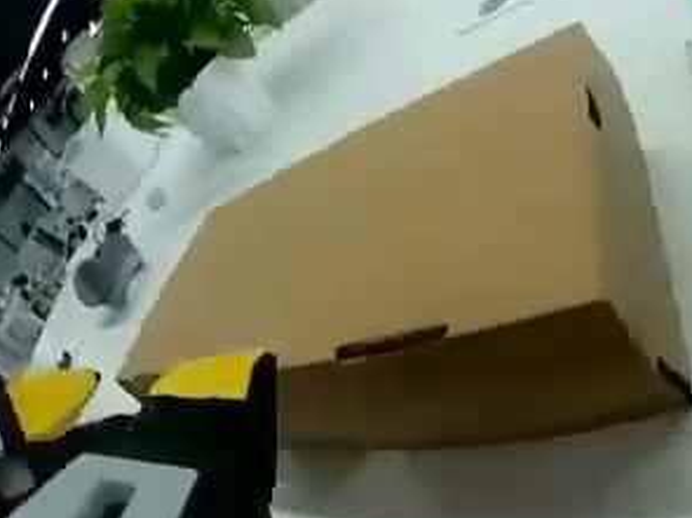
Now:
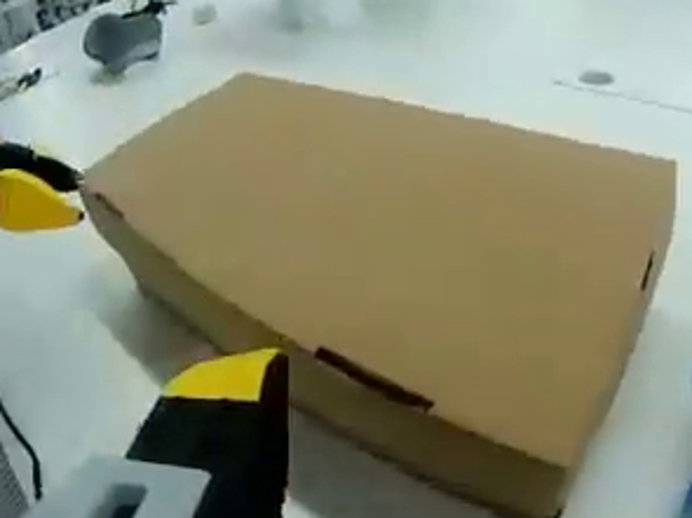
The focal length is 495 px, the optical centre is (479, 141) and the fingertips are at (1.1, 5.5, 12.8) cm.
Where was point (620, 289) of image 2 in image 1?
[576, 134]
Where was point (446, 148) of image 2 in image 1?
[397, 141]
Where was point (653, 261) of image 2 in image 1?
[595, 98]
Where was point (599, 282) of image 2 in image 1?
[556, 142]
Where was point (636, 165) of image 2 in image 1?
[549, 44]
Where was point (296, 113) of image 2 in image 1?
[266, 206]
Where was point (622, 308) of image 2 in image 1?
[587, 146]
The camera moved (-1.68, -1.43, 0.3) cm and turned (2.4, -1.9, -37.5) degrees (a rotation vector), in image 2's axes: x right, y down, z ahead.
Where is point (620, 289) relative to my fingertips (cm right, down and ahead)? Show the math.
Match in image 1: (576, 134)
Lens distortion: too large to triangulate
Estimated depth ≈ 15.3 cm
Right of the camera ≈ 4.6 cm
Down from the camera ≈ 4.9 cm
From the fingertips = (right, down, depth) − fingertips = (4.6, 4.9, 15.3) − (1.1, 5.5, 12.8) = (3.5, -0.6, 2.5) cm
Between the fingers? no
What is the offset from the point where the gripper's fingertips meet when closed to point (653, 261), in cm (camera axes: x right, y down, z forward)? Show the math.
Match in image 1: (595, 98)
Lens distortion: too large to triangulate
Estimated depth ≈ 17.4 cm
Right of the camera ≈ 6.5 cm
Down from the camera ≈ 4.5 cm
From the fingertips = (right, down, depth) − fingertips = (6.5, 4.5, 17.4) − (1.1, 5.5, 12.8) = (5.4, -1.0, 4.6) cm
Between the fingers? no
